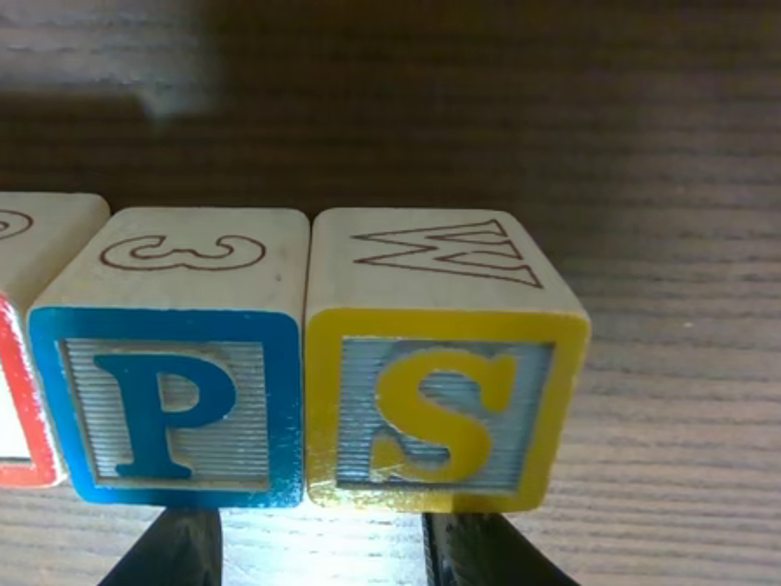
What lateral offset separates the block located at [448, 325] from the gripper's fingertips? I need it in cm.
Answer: 1.5 cm to the right.
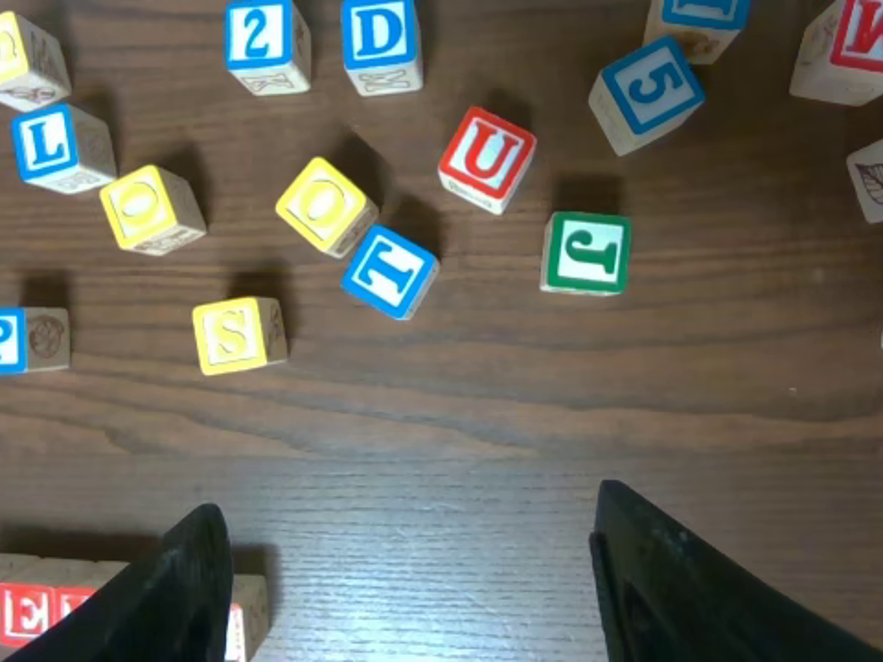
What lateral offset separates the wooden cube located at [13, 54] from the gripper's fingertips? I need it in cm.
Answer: 17.6 cm to the left.
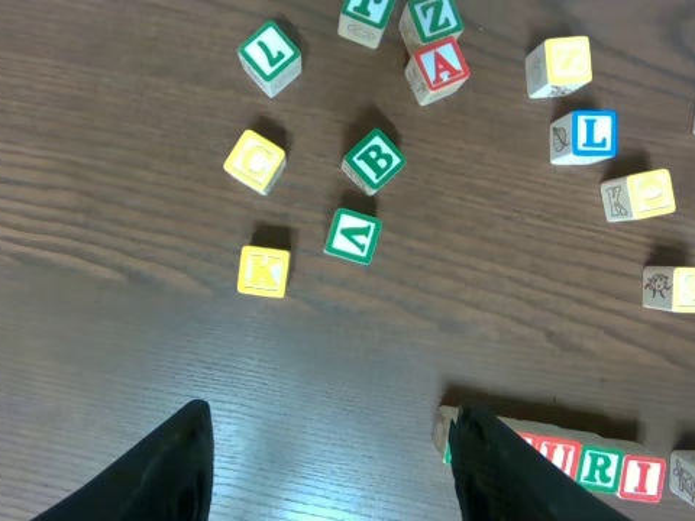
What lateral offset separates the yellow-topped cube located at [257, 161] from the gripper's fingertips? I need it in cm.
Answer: 4.5 cm to the left.
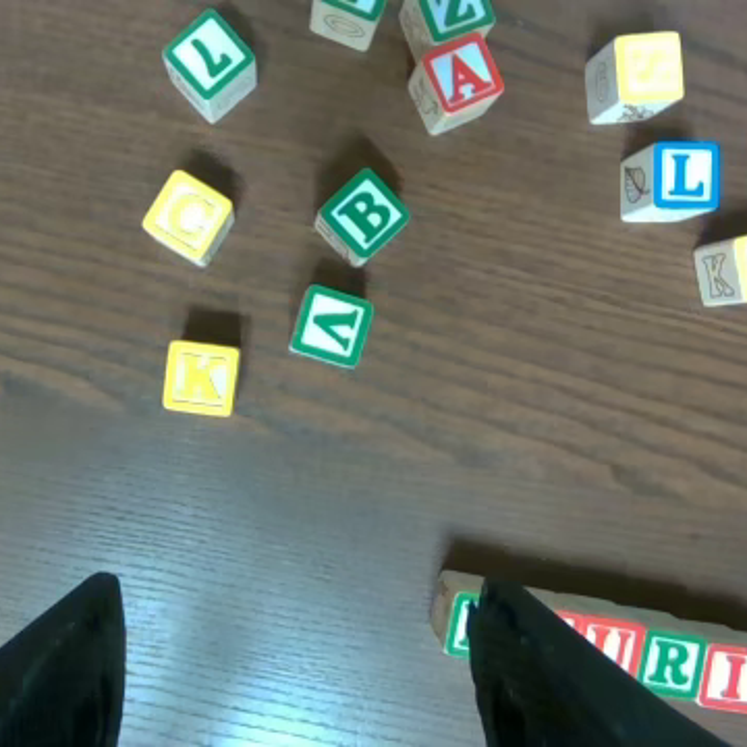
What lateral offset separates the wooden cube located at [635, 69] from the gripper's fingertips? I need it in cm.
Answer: 15.3 cm to the right.
